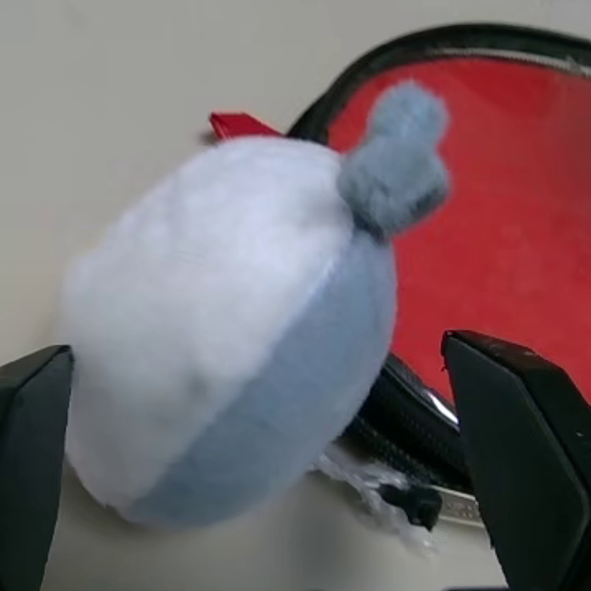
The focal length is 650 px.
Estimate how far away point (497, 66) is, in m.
0.23
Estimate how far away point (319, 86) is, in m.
0.25
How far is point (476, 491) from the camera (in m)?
0.11
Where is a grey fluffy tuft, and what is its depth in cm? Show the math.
Pixel: (393, 182)
Edges: (365, 226), (440, 102)
Size in the image = √((440 - 365)² + (226 - 102)²) = 145 px
Actual size ≈ 2.5 cm
Distance from the camera = focal length × actual size / size in the image = 650 × 2.5 / 145 = 11.2 cm
